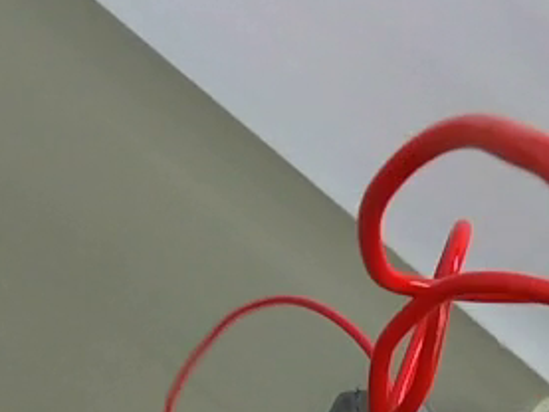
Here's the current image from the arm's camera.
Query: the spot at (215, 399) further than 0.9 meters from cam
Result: no
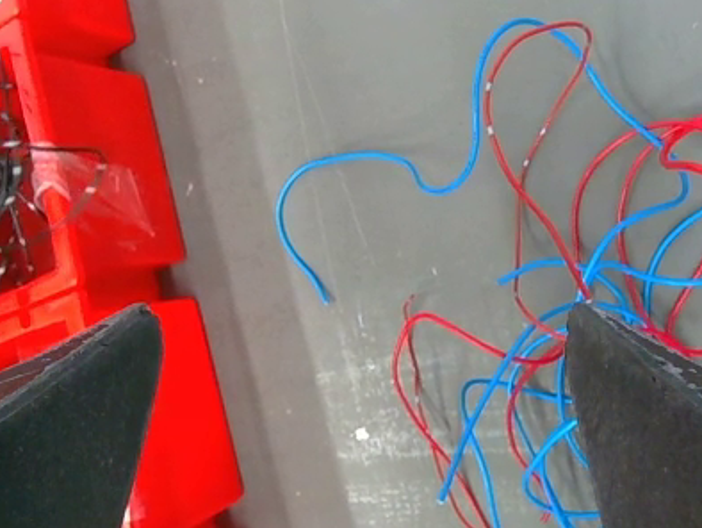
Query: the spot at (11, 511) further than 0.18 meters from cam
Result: no
